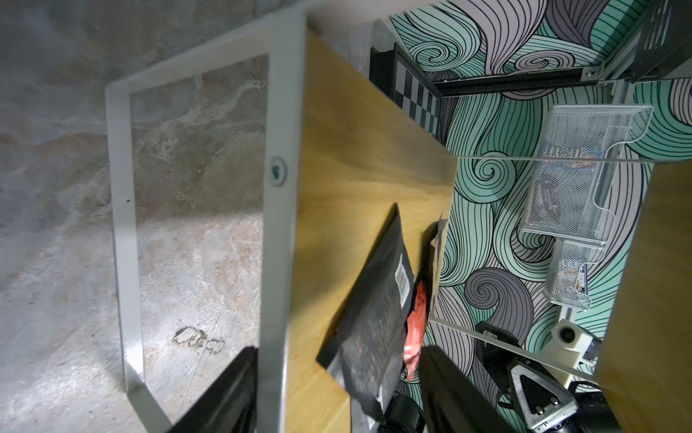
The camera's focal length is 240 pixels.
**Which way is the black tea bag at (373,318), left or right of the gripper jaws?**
right

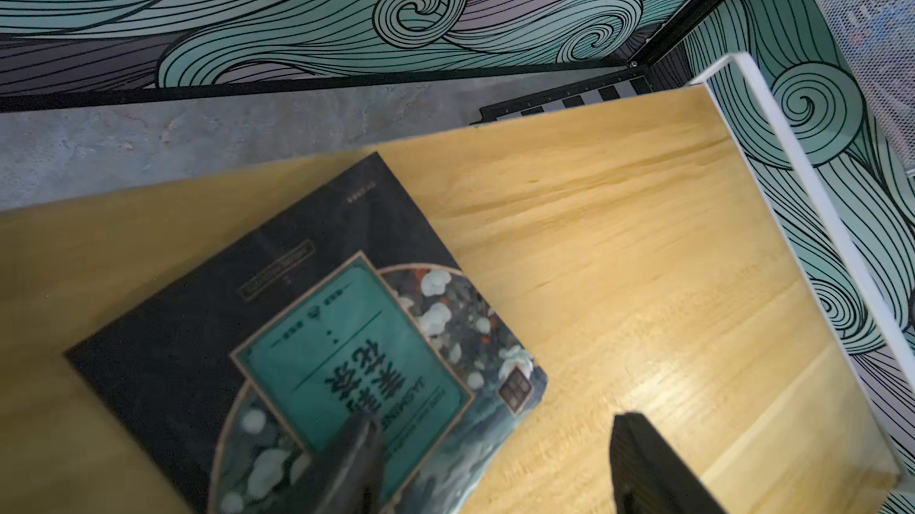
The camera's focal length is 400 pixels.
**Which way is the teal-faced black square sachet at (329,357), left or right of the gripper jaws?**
left

